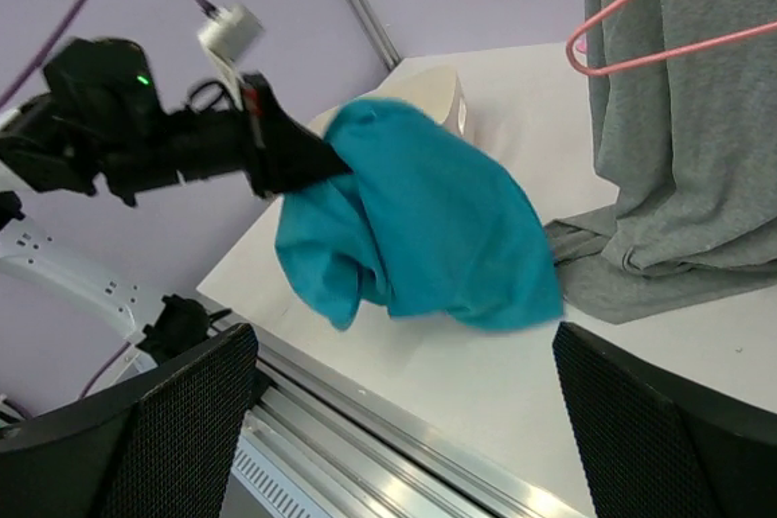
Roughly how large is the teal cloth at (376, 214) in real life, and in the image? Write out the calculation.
Actual size ≈ 26.3 cm
Endpoints: (281, 213), (535, 216)
Apparent size = √((535 − 281)² + (216 − 213)²) = 254 px
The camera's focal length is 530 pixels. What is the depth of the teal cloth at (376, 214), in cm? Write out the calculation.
Distance from the camera = focal length × actual size ÷ apparent size = 530 × 26.3 ÷ 254 = 54.9 cm
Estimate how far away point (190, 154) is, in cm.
43.0
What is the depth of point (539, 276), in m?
0.562
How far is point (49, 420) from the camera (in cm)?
8.4
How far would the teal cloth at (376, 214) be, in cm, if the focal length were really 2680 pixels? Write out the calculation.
Distance from the camera = focal length × actual size ÷ apparent size = 2680 × 26.3 ÷ 254 = 277.5 cm
